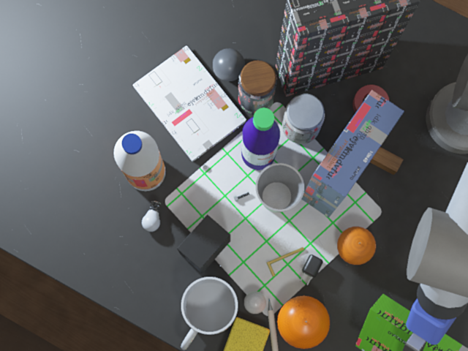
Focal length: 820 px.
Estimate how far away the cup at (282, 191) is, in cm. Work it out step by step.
Physical span ~ 8.2 cm
Edges: (266, 167), (293, 207)
Apparent span = sqrt((293 - 266)**2 + (207 - 167)**2) = 48 px
Distance from the camera = focal length * physical span / apparent span = 820 * 8.2 / 48 = 140.1 cm
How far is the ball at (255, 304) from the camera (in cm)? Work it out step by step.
Physical span ~ 3.5 cm
Edges: (255, 291), (255, 313)
Apparent span = 313 - 291 = 22 px
Distance from the camera = focal length * physical span / apparent span = 820 * 3.5 / 22 = 130.5 cm
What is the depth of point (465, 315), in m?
1.364
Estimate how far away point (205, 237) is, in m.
1.296
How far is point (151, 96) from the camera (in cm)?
142.4
